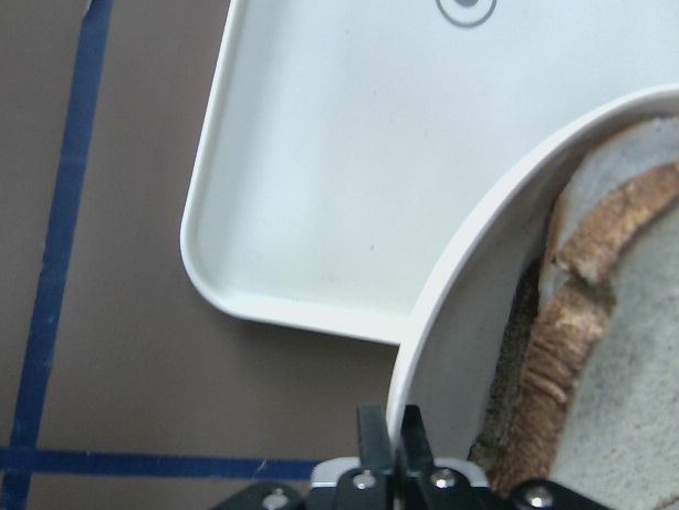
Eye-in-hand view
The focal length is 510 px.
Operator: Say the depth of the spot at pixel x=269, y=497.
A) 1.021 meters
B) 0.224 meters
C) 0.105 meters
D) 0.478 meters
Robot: C) 0.105 meters
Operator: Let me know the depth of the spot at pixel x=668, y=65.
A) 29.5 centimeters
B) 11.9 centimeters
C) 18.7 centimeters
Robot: A) 29.5 centimeters
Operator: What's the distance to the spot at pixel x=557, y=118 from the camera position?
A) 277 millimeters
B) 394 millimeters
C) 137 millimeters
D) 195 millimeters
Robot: A) 277 millimeters
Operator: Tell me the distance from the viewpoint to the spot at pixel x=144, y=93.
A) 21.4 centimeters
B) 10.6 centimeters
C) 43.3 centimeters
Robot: A) 21.4 centimeters
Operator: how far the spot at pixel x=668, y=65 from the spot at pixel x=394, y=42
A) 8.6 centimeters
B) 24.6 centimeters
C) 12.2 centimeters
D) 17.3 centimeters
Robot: D) 17.3 centimeters
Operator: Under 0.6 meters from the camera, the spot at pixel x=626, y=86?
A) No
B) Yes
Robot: B) Yes
